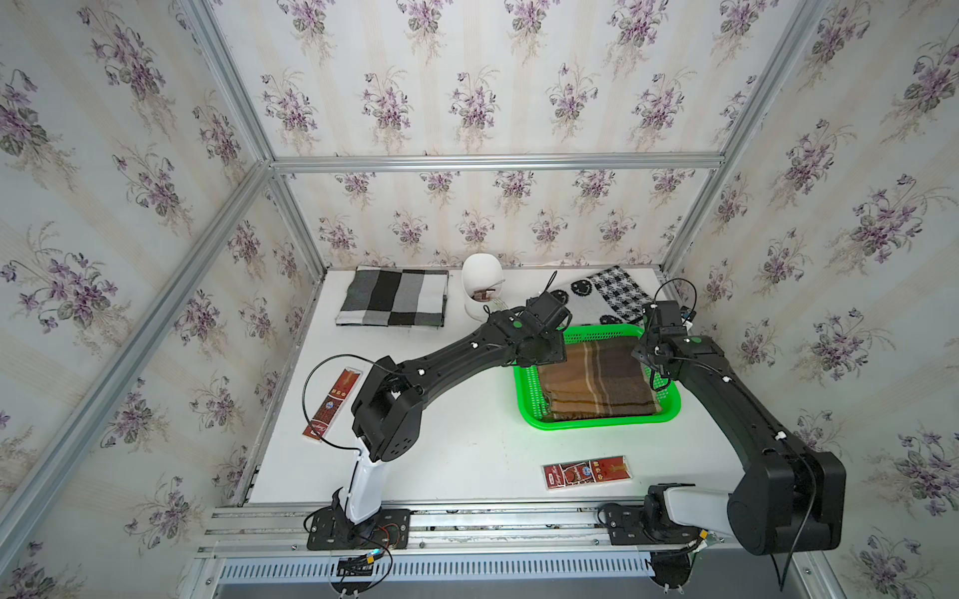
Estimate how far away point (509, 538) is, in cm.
74.0
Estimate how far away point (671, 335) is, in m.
0.654
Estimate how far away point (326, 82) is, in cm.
83.5
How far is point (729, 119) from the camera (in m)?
0.913
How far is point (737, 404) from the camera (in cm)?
49.4
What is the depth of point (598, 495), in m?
0.794
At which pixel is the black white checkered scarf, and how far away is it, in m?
(376, 296), 1.122 m
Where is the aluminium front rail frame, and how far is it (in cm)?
(511, 551), 73.1 cm
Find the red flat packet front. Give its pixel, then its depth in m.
(610, 468), 0.809 m
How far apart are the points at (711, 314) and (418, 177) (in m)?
0.937
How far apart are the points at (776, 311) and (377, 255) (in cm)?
112.2
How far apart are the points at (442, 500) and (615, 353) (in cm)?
55.0
